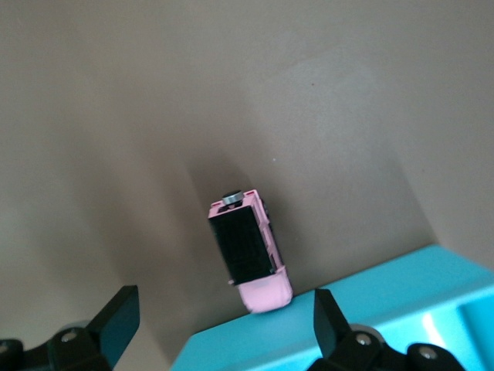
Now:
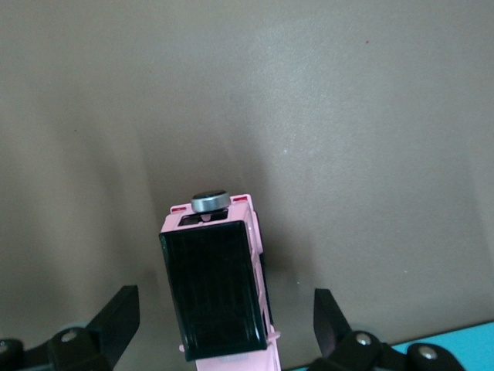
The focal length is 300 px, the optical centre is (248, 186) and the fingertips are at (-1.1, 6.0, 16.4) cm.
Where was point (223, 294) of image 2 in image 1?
[246, 243]
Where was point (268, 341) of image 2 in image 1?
[277, 271]
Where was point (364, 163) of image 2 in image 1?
[325, 159]
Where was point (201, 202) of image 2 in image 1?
[227, 198]
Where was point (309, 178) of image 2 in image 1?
[292, 172]
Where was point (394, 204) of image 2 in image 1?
[349, 182]
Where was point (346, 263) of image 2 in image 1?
[325, 222]
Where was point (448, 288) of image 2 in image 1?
[393, 229]
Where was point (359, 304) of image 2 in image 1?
[337, 248]
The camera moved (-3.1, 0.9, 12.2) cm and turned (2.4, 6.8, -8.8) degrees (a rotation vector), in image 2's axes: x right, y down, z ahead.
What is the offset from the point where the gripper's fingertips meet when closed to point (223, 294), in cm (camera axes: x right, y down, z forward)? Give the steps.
Same point in image 1: (246, 243)
Lens distortion: small
Without the rotation = (246, 243) rotated by (-2.4, -6.8, 8.8) degrees = (200, 253)
Parallax in y = 253 − 294 = -41 px
Pixels from centre = 253 − 186 = 67 px
Depth = (focal length × move down − pixels from centre × move ahead) / parallax = (300 × 0.9 − 67 × 12.2) / (-41) = (270 − 817.4) / (-41) = -547.4 / (-41) = 13.4 cm
Right of the camera = (x − centre x) × depth / focal length = (223 − 248) × 13.4 / 300 = -1.1 cm
Down from the camera = (y − centre y) × depth / focal length = (294 − 186) × 13.4 / 300 = 4.8 cm
From the fingertips = (right, down, depth) − fingertips = (-1.1, 4.8, 13.4) − (-1.1, 6.0, 16.4) = (0.0, -1.2, -3.0) cm
Between the fingers? maybe
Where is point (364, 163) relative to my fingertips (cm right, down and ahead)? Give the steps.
Same point in image 1: (325, 159)
Lens distortion: small
Without the rotation = (325, 159) rotated by (-2.4, -6.8, 8.8) degrees = (290, 181)
Parallax in x = 290 − 364 = -74 px
Pixels from centre = 290 − 248 = 42 px
Depth = (focal length × move right − pixels from centre × move ahead) / parallax = (300 × (-3.1) − 42 × 12.2) / (-74) = (-930 − 512.4) / (-74) = -1442.4 / (-74) = 19.5 cm
Right of the camera = (x − centre x) × depth / focal length = (364 − 248) × 19.5 / 300 = 7.5 cm
Down from the camera = (y − centre y) × depth / focal length = (163 − 186) × 19.5 / 300 = -1.5 cm
From the fingertips = (right, down, depth) − fingertips = (7.5, -1.5, 19.5) − (-1.1, 6.0, 16.4) = (8.6, -7.5, 3.1) cm
Between the fingers? no
